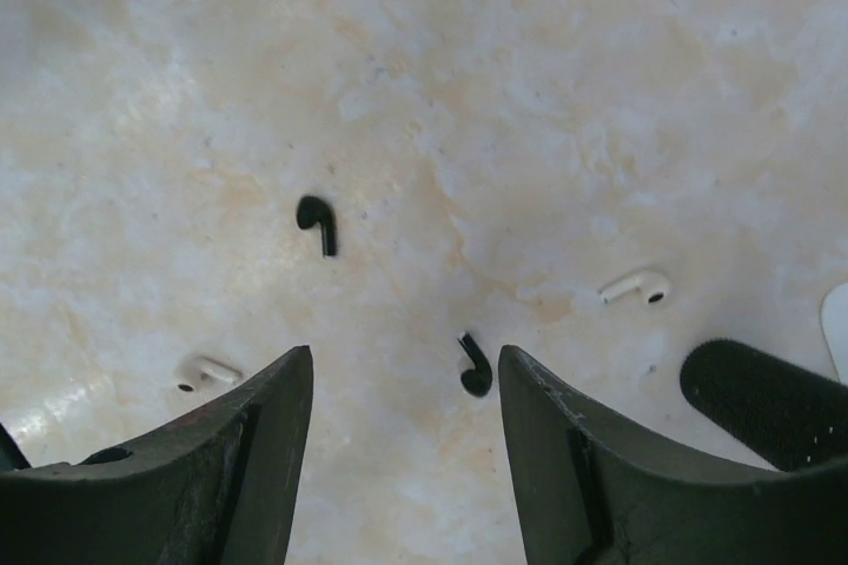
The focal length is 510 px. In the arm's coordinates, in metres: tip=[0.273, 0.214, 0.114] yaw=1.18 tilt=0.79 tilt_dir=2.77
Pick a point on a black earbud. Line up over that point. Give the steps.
Black earbud: pixel (313, 206)
Where the gripper would land: (414, 311)
Gap right in the image ~ -0.047 m
Gap up in the image ~ 0.050 m
Image right, in the arm's axes = (cos(yaw), sin(yaw)) = (cos(1.18), sin(1.18)) = (0.381, 0.925)
Image up, in the arm's axes = (-sin(yaw), cos(yaw)) = (-0.925, 0.381)
Move = gap right * image right + gap up * image up = -0.047 * (0.381, 0.925) + 0.050 * (-0.925, 0.381) = (-0.064, -0.024) m
New position = tip + move = (0.273, 0.214) + (-0.064, -0.024) = (0.209, 0.190) m
Length of the move = sqrt((-0.064)**2 + (-0.024)**2) = 0.068 m
Lined up before moving (within 0.02 m)? 0.068 >= 0.02, so no
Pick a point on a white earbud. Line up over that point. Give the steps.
White earbud: pixel (646, 281)
Where the gripper would land: (414, 311)
Gap right in the image ~ 0.110 m
Gap up in the image ~ 0.015 m
Image right, in the arm's axes = (cos(yaw), sin(yaw)) = (cos(1.18), sin(1.18)) = (0.381, 0.925)
Image up, in the arm's axes = (-sin(yaw), cos(yaw)) = (-0.925, 0.381)
Move = gap right * image right + gap up * image up = 0.110 * (0.381, 0.925) + 0.015 * (-0.925, 0.381) = (0.028, 0.107) m
New position = tip + move = (0.273, 0.214) + (0.028, 0.107) = (0.301, 0.321) m
Length of the move = sqrt(0.028**2 + 0.107**2) = 0.111 m
Lined up before moving (within 0.02 m)? 0.111 >= 0.02, so no
